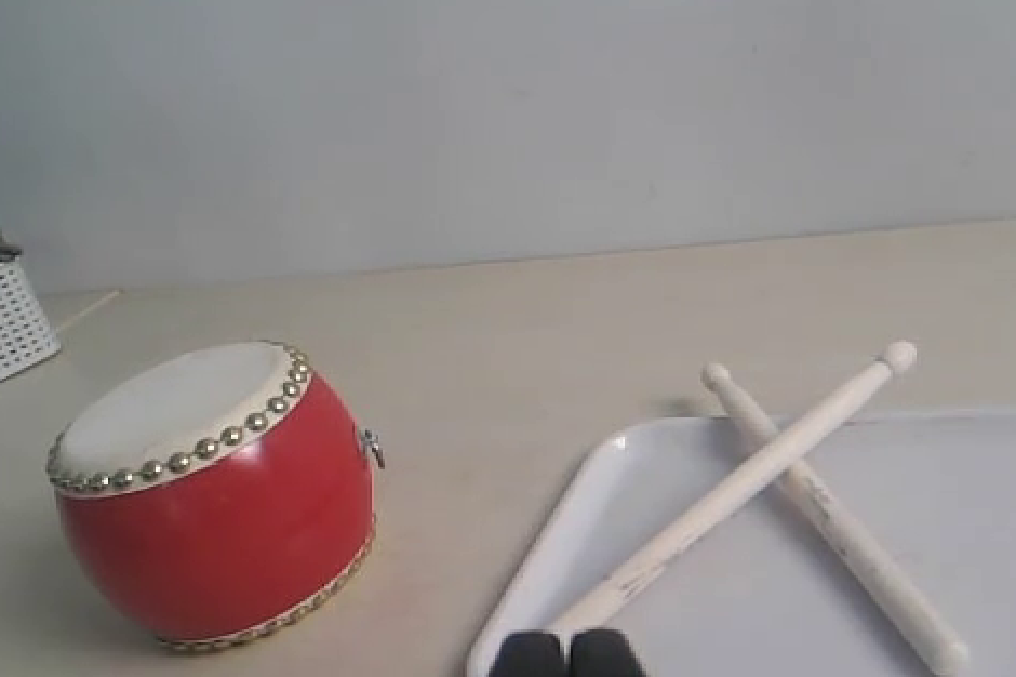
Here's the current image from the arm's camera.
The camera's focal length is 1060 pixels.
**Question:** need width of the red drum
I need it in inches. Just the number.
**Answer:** 5.1

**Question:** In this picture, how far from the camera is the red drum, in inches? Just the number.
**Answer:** 17.3

